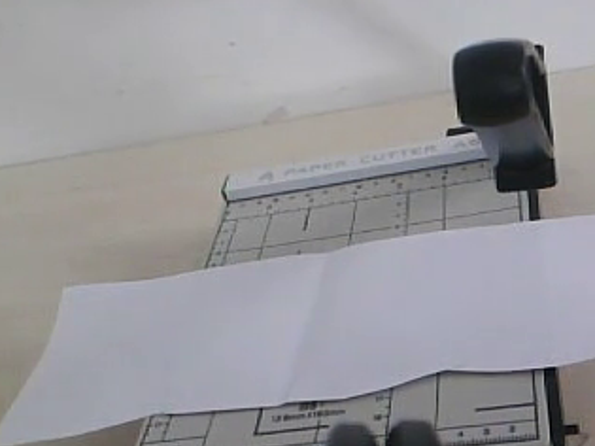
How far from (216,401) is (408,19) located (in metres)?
0.33

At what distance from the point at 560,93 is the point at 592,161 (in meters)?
0.09

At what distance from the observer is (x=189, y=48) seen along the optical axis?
2.245 feet

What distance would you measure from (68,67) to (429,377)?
0.43m

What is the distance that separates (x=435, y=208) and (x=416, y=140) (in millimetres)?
145

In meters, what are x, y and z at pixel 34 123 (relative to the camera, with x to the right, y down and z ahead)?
(-0.203, -0.077, 0.753)

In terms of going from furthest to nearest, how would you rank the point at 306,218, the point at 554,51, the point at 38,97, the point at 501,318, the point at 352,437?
the point at 38,97 > the point at 554,51 > the point at 306,218 > the point at 501,318 > the point at 352,437

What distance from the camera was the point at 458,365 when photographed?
15.34 inches

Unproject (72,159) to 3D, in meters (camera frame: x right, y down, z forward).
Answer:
(-0.176, -0.050, 0.756)

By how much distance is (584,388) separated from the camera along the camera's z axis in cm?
40.8

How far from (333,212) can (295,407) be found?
0.465 feet

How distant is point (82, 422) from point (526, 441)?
20.6 centimetres

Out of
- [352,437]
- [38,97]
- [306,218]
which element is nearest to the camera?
[352,437]

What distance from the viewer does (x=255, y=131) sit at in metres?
0.70

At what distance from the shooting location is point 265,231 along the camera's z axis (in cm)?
51.9

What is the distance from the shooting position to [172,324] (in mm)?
476

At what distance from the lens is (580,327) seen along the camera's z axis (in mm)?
385

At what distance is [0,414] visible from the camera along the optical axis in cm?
52.2

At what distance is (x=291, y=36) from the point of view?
26.08 inches

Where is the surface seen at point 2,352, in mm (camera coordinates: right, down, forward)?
(-172, 76, 569)

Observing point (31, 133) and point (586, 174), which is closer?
point (586, 174)

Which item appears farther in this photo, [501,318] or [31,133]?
[31,133]
